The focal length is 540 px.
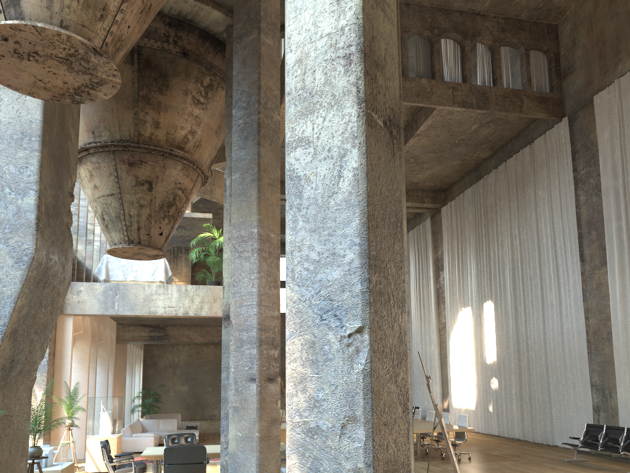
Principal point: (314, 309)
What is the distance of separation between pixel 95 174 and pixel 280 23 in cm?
316

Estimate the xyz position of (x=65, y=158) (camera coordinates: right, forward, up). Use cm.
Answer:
(-260, 564, 158)

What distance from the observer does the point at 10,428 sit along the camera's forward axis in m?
5.13

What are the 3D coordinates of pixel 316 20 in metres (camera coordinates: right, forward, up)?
(0.01, 1.92, 1.03)

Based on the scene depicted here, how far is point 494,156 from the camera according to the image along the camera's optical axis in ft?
59.2

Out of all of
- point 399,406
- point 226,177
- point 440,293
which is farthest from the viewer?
point 440,293

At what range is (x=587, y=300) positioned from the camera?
1360 centimetres

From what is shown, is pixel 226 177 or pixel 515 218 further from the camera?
pixel 515 218

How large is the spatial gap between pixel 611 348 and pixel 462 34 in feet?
29.1

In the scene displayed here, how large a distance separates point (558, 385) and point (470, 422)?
519 cm

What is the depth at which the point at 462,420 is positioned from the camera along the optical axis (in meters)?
12.8

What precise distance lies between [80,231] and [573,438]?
13.0 m

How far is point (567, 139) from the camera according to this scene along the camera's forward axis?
14.2 meters

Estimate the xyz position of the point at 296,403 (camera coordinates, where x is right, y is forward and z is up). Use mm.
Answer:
(-62, 1790, -309)

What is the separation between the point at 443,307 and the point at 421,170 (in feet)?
18.3

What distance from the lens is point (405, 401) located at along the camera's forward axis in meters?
1.87

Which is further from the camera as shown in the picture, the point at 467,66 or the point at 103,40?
the point at 467,66

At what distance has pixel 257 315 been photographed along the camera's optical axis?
14.7 feet

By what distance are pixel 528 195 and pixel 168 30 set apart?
12130 millimetres

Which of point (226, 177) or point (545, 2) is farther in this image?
point (545, 2)

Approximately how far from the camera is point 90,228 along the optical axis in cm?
1495

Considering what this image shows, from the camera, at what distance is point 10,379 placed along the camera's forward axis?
5.02 meters

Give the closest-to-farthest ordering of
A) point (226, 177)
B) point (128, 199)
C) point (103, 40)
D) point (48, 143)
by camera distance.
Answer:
point (103, 40) → point (48, 143) → point (226, 177) → point (128, 199)
